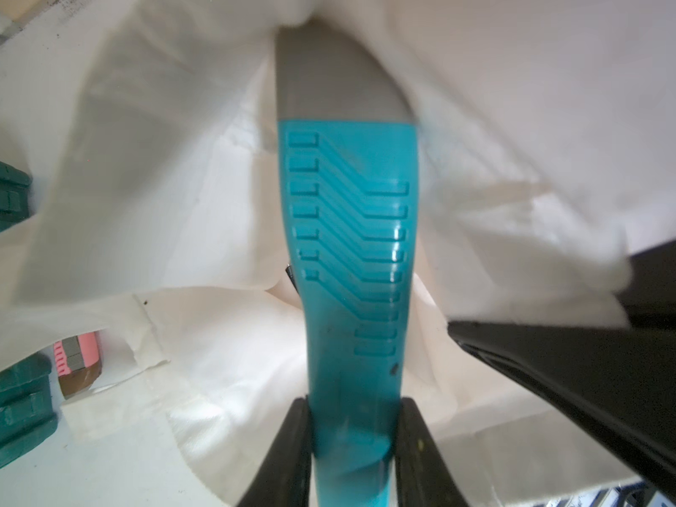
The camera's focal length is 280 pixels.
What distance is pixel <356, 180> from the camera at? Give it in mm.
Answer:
Roughly 61 millimeters.
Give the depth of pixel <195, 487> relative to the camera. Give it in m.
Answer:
Depth: 0.278 meters.
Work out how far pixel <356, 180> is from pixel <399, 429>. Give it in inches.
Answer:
2.5 inches or so.
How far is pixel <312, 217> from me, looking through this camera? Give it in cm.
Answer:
I'd say 6.4 centimeters.
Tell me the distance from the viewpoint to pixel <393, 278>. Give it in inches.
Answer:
The camera is 2.6 inches from pixel <393, 278>.
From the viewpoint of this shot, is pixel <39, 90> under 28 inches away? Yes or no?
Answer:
Yes
